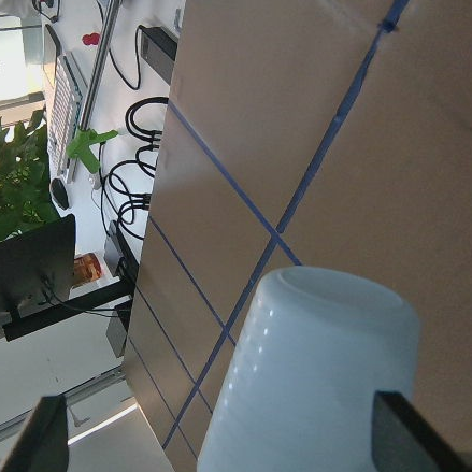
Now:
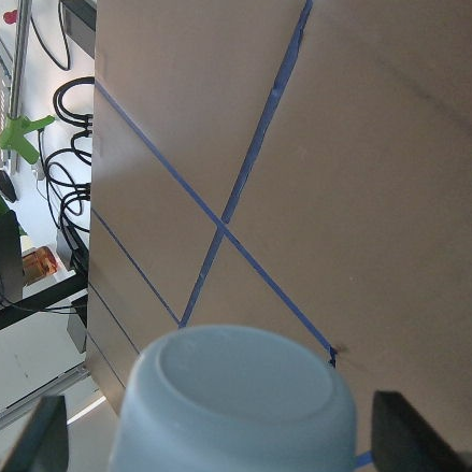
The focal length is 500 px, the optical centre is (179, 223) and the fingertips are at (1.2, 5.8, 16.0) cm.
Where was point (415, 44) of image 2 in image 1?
[463, 86]
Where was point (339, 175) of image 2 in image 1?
[389, 193]
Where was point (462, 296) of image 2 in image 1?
out of view
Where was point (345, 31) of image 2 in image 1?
[404, 72]
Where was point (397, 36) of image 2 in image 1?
[448, 78]
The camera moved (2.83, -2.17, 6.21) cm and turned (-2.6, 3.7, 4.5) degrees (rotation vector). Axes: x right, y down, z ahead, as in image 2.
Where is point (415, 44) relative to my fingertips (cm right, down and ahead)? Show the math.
Same point in image 1: (463, 86)
Lens distortion: small
Corrected for the turn = (463, 86) rotated by (2.6, -3.7, -4.5) degrees = (413, 46)
Shift in x = 413 - 415 = -2 px, too small to triangulate
Depth by eye ≈ 26.3 cm
Right of the camera = (x - centre x) × depth / focal length = (415 - 179) × 26.3 / 500 = 12.4 cm
Down from the camera = (y - centre y) × depth / focal length = (44 - 223) × 26.3 / 500 = -9.4 cm
Offset = (right, down, depth) - fingertips = (12.4, -9.4, 26.3) - (1.2, 5.8, 16.0) = (11.2, -15.2, 10.3) cm
Would closing now pinch that exact spot? no
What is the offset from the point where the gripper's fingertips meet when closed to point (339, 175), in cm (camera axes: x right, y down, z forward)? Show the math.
Same point in image 1: (389, 193)
Lens distortion: small
Corrected for the turn = (389, 193) rotated by (2.6, -3.7, -4.5) degrees = (349, 156)
Shift in y = 156 - 175 = -19 px
Pixels from centre = 156 - 223 = -67 px
Depth = (focal length × move down - pixels from centre × move ahead) / shift = (500 × (-2.17) - (-67) × 6.21) / (-19) = (-1085 - (-416.07)) / (-19) = -668.93 / (-19) = 35.2 cm
Right of the camera = (x - centre x) × depth / focal length = (339 - 179) × 35.2 / 500 = 11.3 cm
Down from the camera = (y - centre y) × depth / focal length = (175 - 223) × 35.2 / 500 = -3.4 cm
Offset = (right, down, depth) - fingertips = (11.3, -3.4, 35.2) - (1.2, 5.8, 16.0) = (10.1, -9.2, 19.2) cm
Would closing now pinch that exact spot? no
